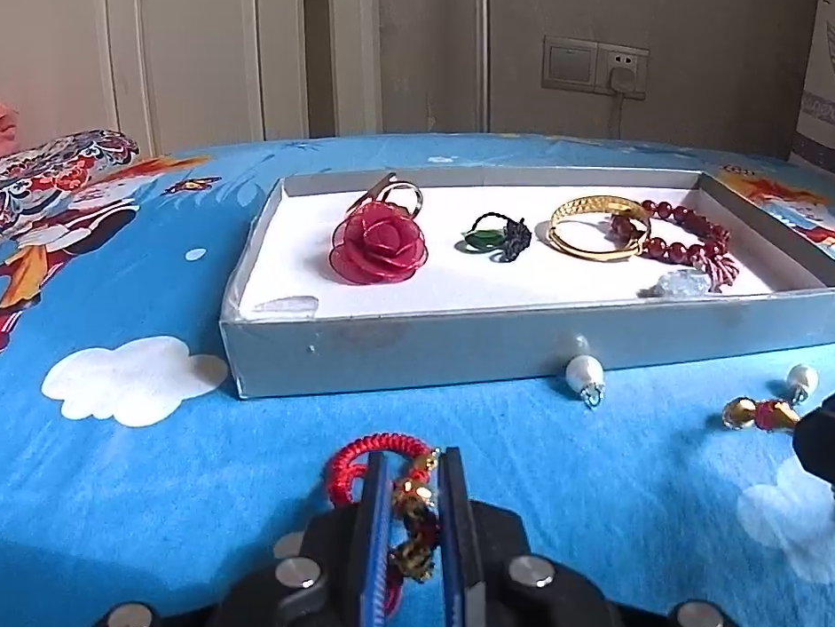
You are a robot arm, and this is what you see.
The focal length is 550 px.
[request] To bring the red fabric rose seen at column 380, row 243 into the middle of the view after focusing on the wall socket, should I tell the operator to pan right or left?
a) right
b) left
[reply] b
[request] To pass between the red fabric rose seen at column 380, row 243 and the wall socket without going around either, which side of the red fabric rose seen at column 380, row 243 should the fingers skim past, right or left?
a) left
b) right
[reply] b
[request] If pixel rows were numbered from the bottom of the photo upward, which of the wall socket or the red fabric rose seen at column 380, row 243 would sit on a higher-numbered row?
a) the red fabric rose
b) the wall socket
[reply] b
[request] If a grasp were aimed at the exact centre of this view, on which side of the patterned cushion seen at column 10, row 195 would the gripper close, right or left?
a) left
b) right
[reply] b
[request] Which would a lidar pulse from the camera bounce back from sooner: the wall socket or the red fabric rose seen at column 380, row 243?
a) the red fabric rose
b) the wall socket
[reply] a
